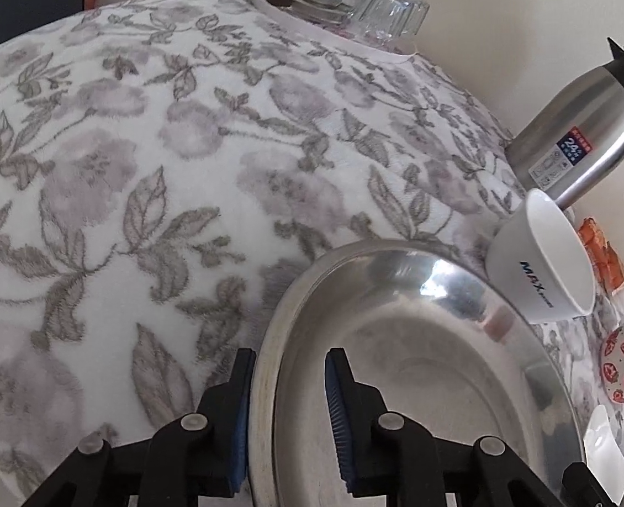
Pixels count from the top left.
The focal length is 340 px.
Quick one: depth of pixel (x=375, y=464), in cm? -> approx. 7 cm
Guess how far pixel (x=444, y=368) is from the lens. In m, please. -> approx. 0.18 m
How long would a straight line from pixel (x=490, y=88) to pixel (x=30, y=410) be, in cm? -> approx. 69 cm
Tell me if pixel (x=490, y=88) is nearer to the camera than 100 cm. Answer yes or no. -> yes
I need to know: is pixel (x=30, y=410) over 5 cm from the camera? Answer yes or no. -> yes
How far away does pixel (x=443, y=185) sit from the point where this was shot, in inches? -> approx. 11 in
